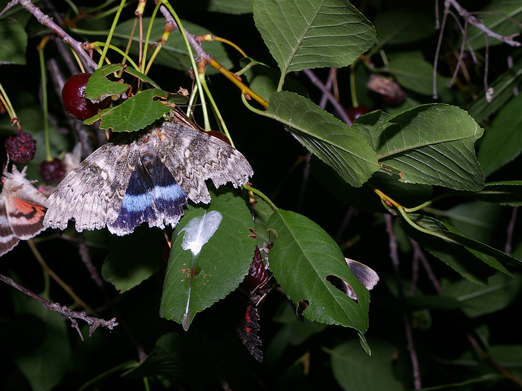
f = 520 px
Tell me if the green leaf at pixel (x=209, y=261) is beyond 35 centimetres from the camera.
No

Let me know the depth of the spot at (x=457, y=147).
21.1 centimetres

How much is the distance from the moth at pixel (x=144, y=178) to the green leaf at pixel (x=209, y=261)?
4.3 centimetres

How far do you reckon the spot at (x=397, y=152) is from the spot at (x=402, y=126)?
1.2 centimetres

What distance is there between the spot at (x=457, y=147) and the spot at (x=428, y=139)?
1.1 centimetres

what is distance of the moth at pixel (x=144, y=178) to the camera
20.9 centimetres

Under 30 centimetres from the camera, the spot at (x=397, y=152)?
Yes

